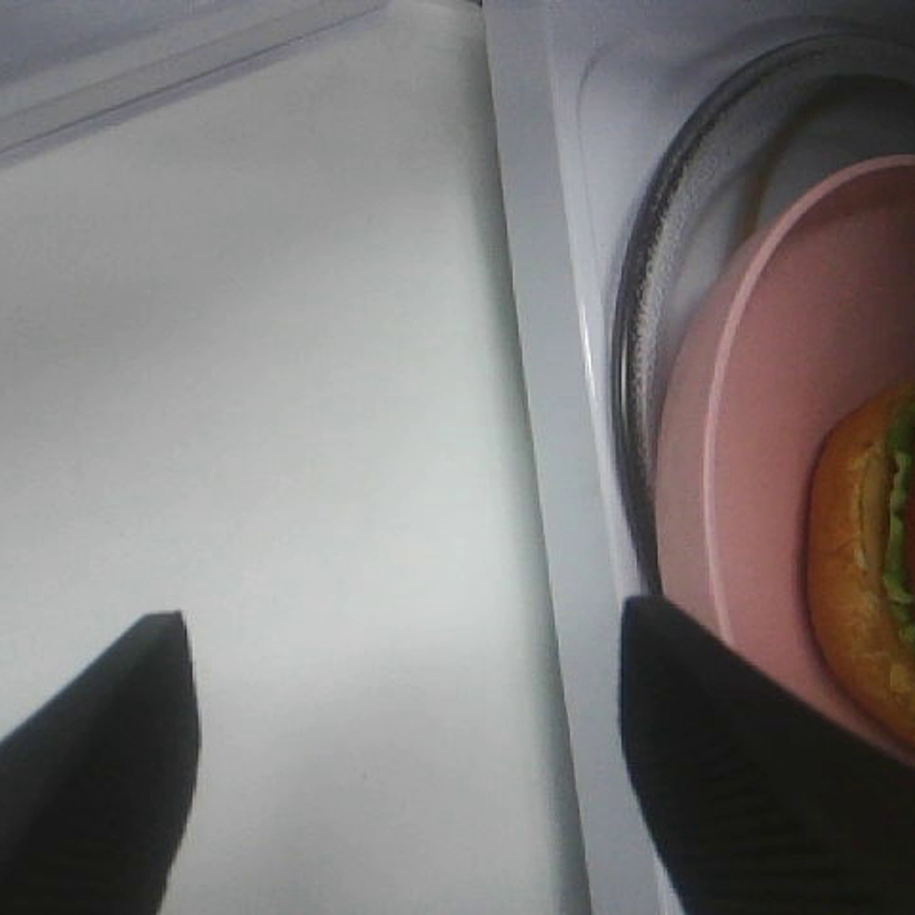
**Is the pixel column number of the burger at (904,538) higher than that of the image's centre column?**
yes

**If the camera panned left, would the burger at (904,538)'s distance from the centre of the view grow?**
yes

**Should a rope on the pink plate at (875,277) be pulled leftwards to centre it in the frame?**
yes

